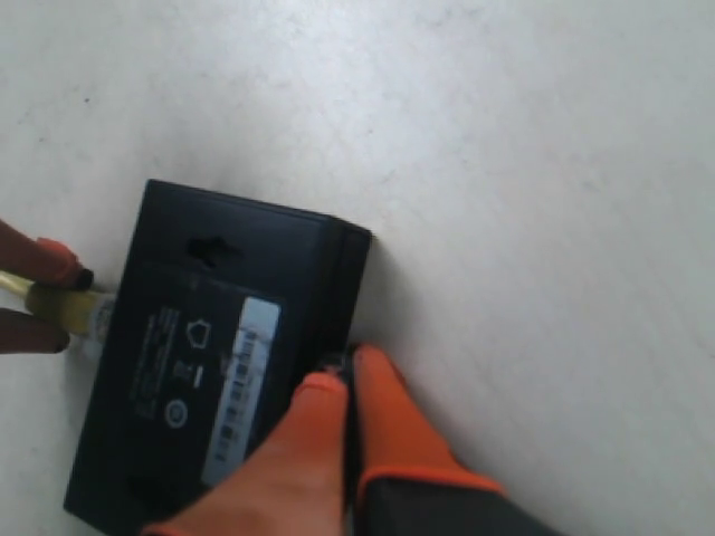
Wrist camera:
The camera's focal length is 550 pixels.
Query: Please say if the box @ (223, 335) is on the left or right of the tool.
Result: left
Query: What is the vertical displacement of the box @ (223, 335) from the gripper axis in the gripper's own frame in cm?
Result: up by 1.6 cm
